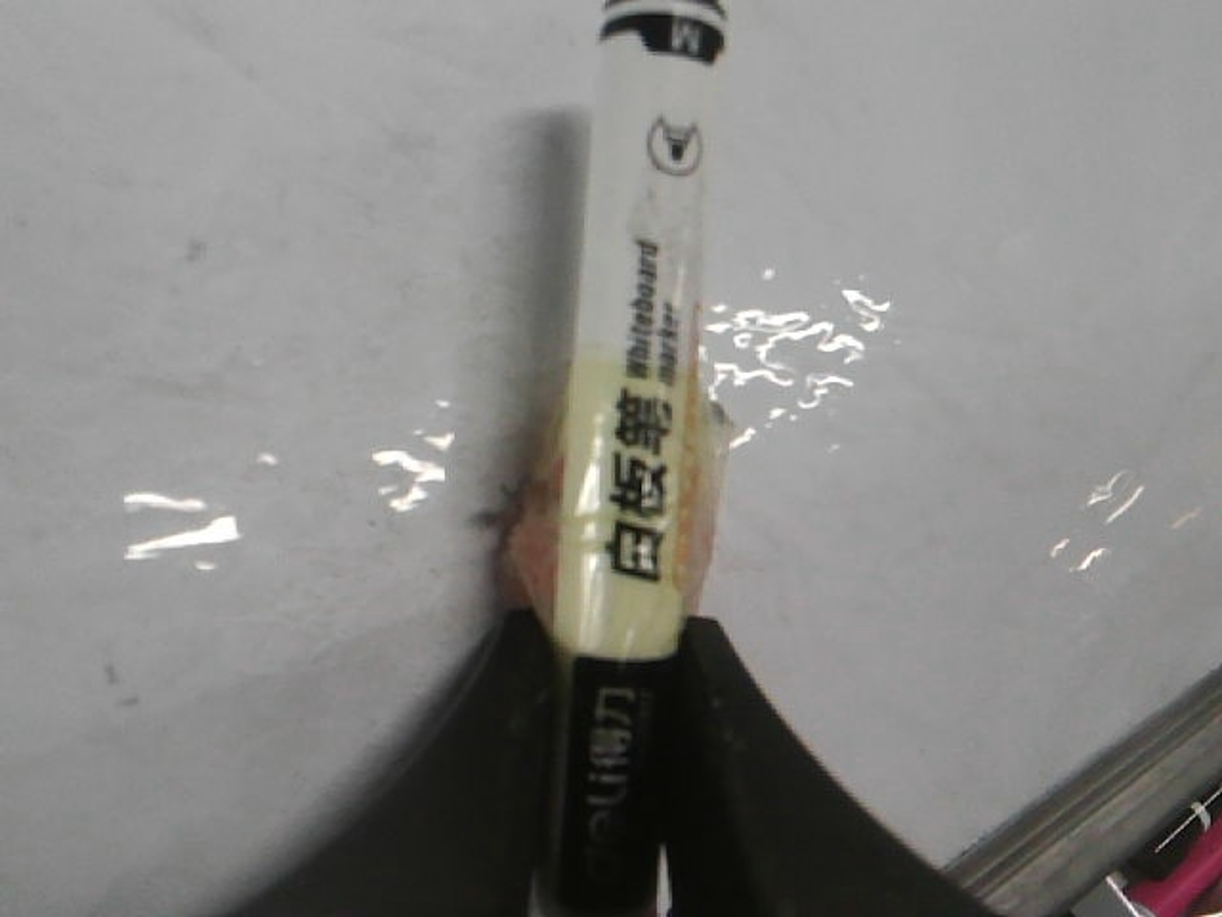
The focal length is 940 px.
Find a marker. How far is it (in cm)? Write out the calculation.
Position in the image: (634, 392)
Edges: (564, 451), (690, 460)
Size in the image = √((690 - 564)² + (460 - 451)²) = 126 px
Physical size ≈ 1.3 cm
Depth = focal length · physical size / size in the image = 940 · 1.3 / 126 = 9.7 cm
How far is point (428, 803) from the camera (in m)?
0.07
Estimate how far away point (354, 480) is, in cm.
10.9
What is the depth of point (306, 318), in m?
0.11
